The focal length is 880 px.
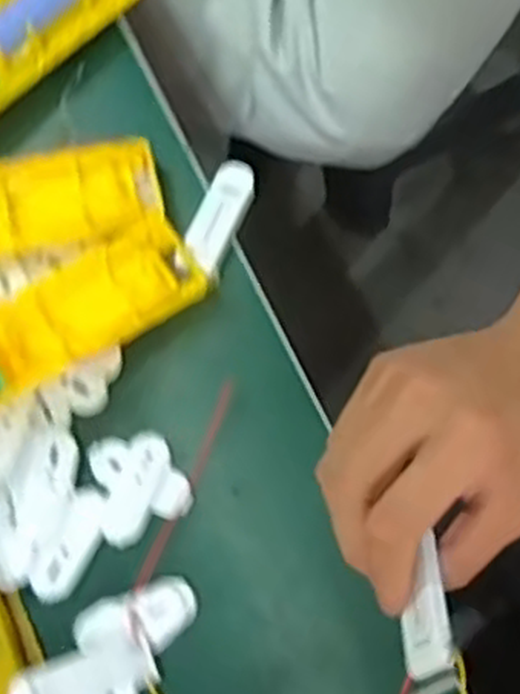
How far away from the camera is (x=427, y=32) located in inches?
22.90

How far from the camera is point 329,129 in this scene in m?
0.581

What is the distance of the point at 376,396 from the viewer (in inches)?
12.61

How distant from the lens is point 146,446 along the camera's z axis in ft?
1.371

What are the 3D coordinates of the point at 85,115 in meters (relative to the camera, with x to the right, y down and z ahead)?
(-0.088, -0.120, 0.472)

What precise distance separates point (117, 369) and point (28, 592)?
0.107 meters

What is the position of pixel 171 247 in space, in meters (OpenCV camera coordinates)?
(-0.041, -0.048, 0.432)

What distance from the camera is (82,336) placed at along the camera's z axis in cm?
41.3

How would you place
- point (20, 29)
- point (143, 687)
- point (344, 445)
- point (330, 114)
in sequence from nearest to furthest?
point (344, 445), point (143, 687), point (20, 29), point (330, 114)

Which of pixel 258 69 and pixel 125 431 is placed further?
pixel 258 69

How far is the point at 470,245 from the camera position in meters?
1.141

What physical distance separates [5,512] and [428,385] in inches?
8.39

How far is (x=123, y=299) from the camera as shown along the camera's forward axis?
1.372 ft

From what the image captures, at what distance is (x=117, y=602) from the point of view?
39.8cm

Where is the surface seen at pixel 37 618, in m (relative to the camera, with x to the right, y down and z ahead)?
(-0.097, 0.121, 0.404)

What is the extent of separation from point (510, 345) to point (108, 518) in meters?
0.199

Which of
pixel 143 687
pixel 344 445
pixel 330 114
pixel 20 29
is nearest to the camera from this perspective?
pixel 344 445

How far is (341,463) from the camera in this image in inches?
12.51

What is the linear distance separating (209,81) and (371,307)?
2.031 feet

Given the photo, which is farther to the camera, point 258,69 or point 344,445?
point 258,69

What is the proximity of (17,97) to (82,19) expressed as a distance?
0.052m

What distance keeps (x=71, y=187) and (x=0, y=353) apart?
0.091 meters
